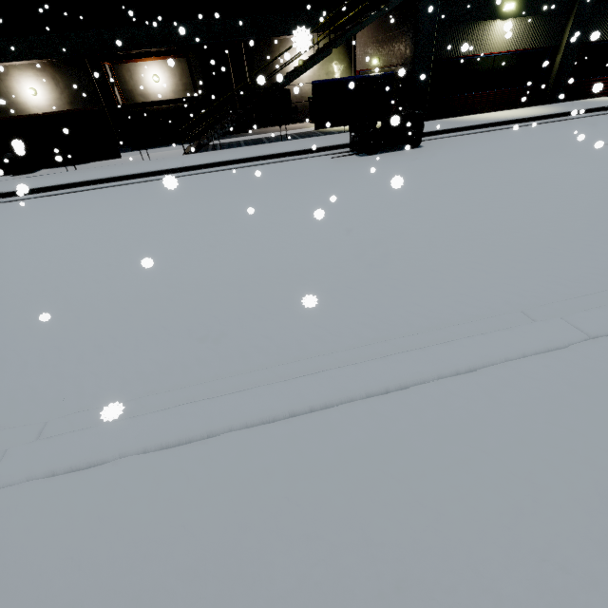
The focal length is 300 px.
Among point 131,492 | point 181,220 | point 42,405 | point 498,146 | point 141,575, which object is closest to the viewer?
point 141,575

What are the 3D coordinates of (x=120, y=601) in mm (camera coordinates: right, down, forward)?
(-972, 1575, 1607)

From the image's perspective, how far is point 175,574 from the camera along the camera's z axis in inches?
66.0

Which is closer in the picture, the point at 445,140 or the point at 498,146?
the point at 498,146

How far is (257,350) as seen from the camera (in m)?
3.44

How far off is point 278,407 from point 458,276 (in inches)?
126

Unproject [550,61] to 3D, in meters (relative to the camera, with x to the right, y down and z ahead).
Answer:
(12.54, -12.34, 15.46)

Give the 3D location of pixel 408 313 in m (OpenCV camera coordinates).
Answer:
(1.28, 0.12, 3.70)

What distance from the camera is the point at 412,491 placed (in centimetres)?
190

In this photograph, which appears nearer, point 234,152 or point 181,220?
point 181,220

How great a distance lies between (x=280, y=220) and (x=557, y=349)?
17.4 ft

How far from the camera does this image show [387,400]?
2443mm

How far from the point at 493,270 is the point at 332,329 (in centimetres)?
255

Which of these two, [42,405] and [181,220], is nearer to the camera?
[42,405]

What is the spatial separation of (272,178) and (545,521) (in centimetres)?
1004

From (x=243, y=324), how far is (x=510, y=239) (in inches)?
177

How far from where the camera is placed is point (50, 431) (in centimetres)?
273

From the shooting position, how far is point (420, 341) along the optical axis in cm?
319

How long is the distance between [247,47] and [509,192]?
64.3 ft

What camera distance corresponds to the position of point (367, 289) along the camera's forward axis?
165 inches

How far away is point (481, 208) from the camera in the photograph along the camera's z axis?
6.18 m

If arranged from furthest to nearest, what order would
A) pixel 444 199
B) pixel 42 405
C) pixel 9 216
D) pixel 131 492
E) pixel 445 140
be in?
pixel 445 140 → pixel 9 216 → pixel 444 199 → pixel 42 405 → pixel 131 492

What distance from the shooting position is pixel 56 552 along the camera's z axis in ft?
5.93
